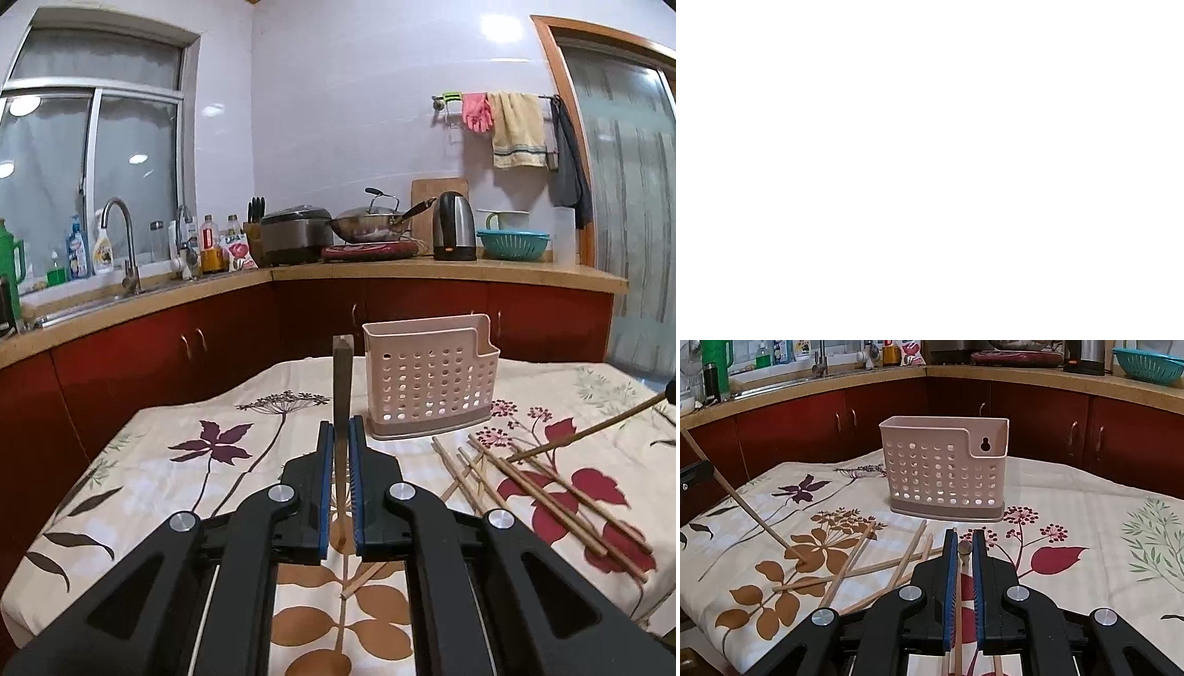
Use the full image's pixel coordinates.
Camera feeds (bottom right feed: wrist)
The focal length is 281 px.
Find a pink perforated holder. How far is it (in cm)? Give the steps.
Pixel: (945, 467)
Edge pixels: (885, 466), (1005, 471)
Size in pixels = sqrt((1005 - 885)**2 + (471 - 466)**2) = 120 px
Real size ~ 18.3 cm
Depth = focal length * real size / size in pixels = 281 * 18.3 / 120 = 42.9 cm
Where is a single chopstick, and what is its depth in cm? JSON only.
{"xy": [958, 654], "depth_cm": 22.1}
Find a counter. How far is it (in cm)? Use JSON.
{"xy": [1132, 391], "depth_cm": 58.2}
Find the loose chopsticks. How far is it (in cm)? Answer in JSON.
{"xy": [874, 567], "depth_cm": 32.4}
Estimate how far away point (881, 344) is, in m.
1.381
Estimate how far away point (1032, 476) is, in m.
0.601
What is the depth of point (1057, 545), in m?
0.367
